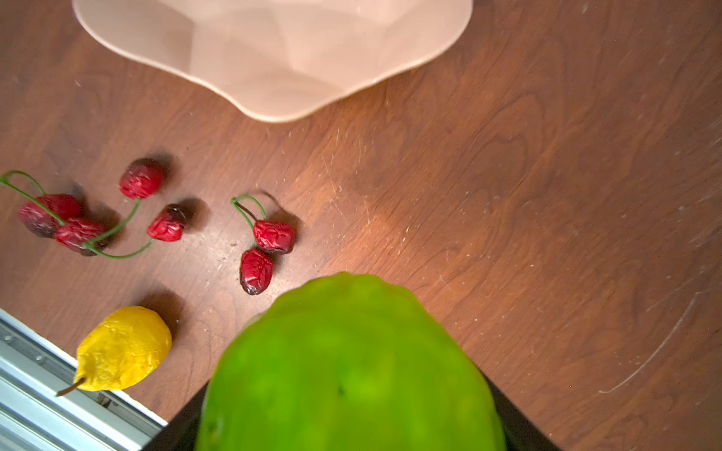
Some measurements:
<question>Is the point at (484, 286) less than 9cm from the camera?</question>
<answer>No.</answer>
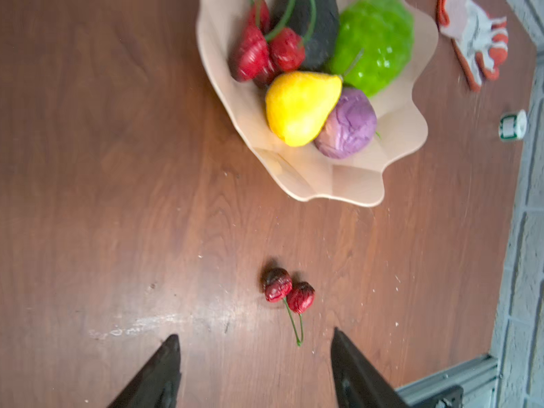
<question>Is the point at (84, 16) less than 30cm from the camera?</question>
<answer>Yes.</answer>
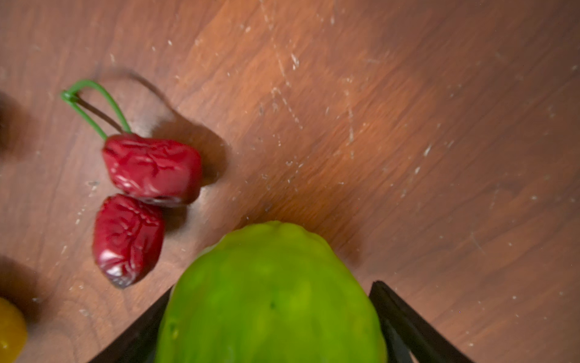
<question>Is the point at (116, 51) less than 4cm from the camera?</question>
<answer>No.</answer>
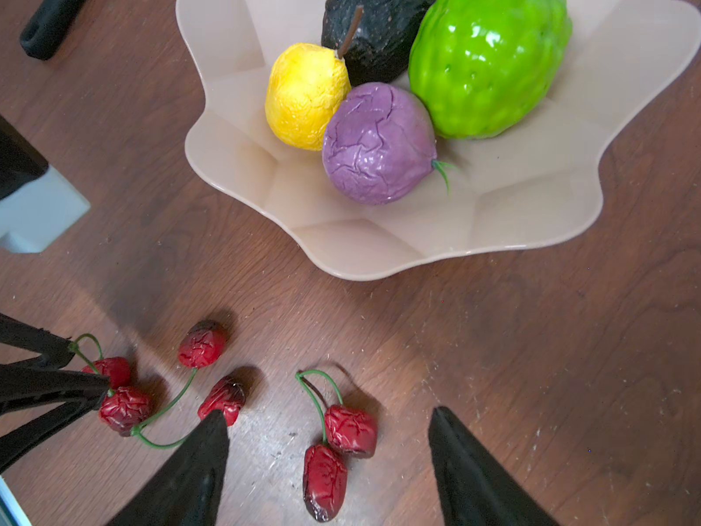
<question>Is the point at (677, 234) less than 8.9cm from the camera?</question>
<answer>No.</answer>
